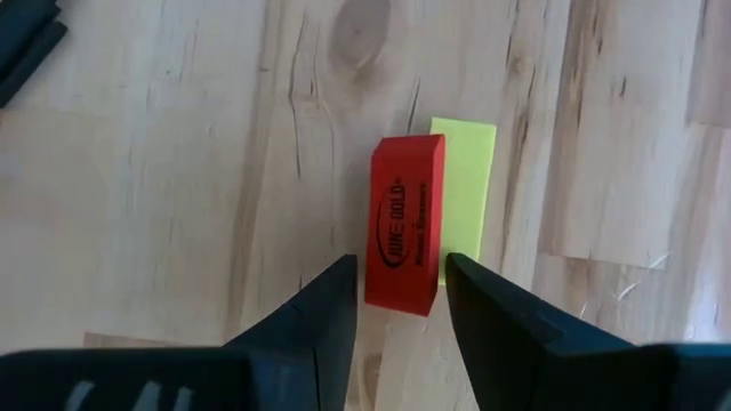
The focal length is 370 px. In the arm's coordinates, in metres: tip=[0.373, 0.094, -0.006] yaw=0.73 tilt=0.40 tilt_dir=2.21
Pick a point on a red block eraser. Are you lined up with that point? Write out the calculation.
Red block eraser: pixel (407, 239)
Spot straight below the gripper: (408, 269)
Offset right in the picture ≈ -0.001 m
Offset up in the picture ≈ 0.009 m
Picture right, in the arm's axes = (cos(yaw), sin(yaw)) = (cos(0.73), sin(0.73)) = (0.745, 0.667)
Picture up, in the arm's axes = (-sin(yaw), cos(yaw)) = (-0.667, 0.745)
Move = offset right · picture right + offset up · picture up = -0.001 · (0.745, 0.667) + 0.009 · (-0.667, 0.745) = (-0.007, 0.006) m
Goal = tip + move = (0.373, 0.094) + (-0.007, 0.006) = (0.366, 0.100) m
Length of the move = √((-0.007)² + 0.006²) = 0.009 m
Lined up (within 0.02 m)? 0.009 < 0.02, so yes
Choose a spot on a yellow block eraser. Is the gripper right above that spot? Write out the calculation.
Yellow block eraser: pixel (467, 195)
Spot straight below the gripper: (408, 269)
Offset right in the picture ≈ 0.017 m
Offset up in the picture ≈ 0.021 m
Picture right, in the arm's axes = (cos(yaw), sin(yaw)) = (cos(0.73), sin(0.73)) = (0.745, 0.667)
Picture up, in the arm's axes = (-sin(yaw), cos(yaw)) = (-0.667, 0.745)
Move = offset right · picture right + offset up · picture up = 0.017 · (0.745, 0.667) + 0.021 · (-0.667, 0.745) = (-0.001, 0.027) m
Goal = tip + move = (0.373, 0.094) + (-0.001, 0.027) = (0.372, 0.121) m
Length of the move = √((-0.001)² + 0.027²) = 0.027 m
Lined up (within 0.02 m)? 0.027 ≥ 0.02, so no
